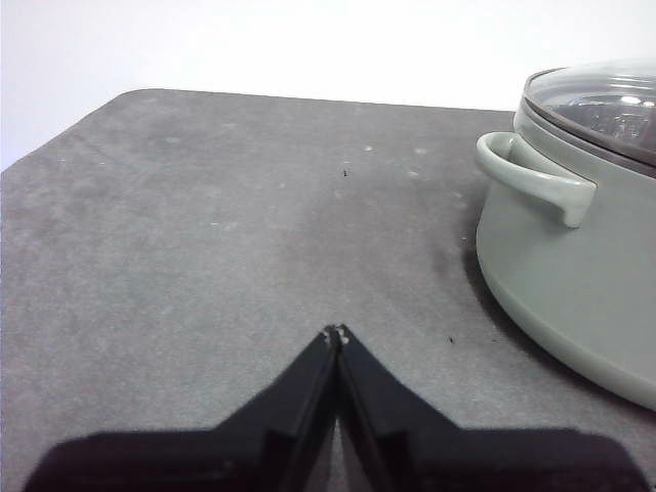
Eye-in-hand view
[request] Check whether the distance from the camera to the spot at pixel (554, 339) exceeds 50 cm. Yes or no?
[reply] No
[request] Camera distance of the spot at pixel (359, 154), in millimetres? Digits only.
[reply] 575
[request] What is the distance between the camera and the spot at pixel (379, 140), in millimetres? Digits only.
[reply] 618
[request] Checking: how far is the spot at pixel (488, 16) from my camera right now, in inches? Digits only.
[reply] 27.8
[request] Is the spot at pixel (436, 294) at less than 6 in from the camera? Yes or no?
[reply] No
